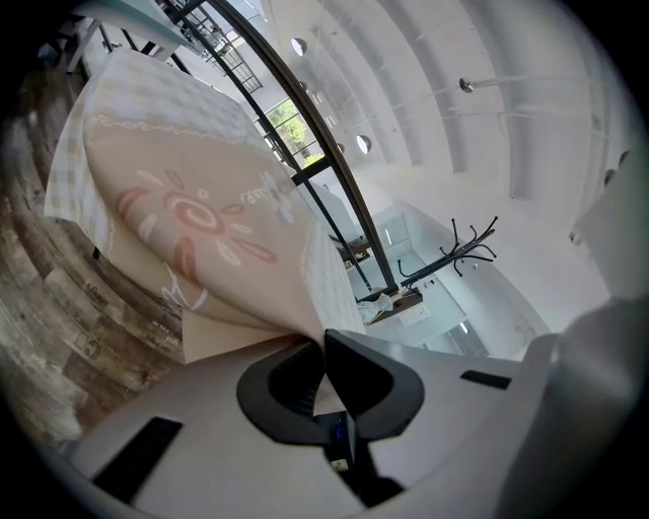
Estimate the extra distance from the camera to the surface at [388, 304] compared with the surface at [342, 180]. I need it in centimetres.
Approximately 20.4 cm.
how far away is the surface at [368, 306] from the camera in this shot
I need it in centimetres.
Approximately 82.2 cm.
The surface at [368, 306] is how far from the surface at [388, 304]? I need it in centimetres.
Approximately 11.5 cm.
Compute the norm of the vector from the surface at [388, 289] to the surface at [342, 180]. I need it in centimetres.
Approximately 66.5 cm.
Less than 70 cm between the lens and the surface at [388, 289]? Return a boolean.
False
